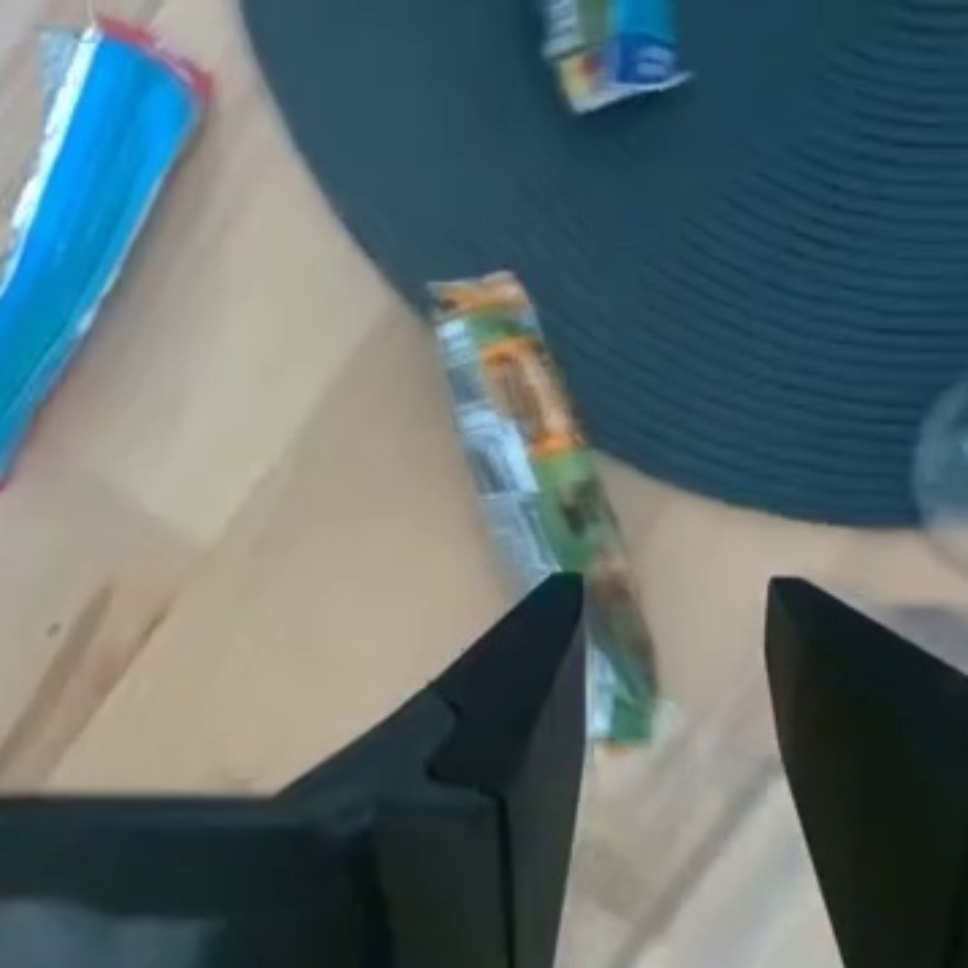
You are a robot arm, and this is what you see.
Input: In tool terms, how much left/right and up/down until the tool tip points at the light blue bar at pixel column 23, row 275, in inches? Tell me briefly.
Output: 5.6 inches to the left and 1.2 inches up.
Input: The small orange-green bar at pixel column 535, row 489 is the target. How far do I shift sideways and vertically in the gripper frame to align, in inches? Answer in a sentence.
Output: Move the gripper 1.0 inches to the left and 0.9 inches down.
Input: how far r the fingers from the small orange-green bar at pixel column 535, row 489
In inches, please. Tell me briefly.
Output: roughly 4.5 inches
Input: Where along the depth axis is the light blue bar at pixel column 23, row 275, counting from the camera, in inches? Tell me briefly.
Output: Around 7.9 inches.
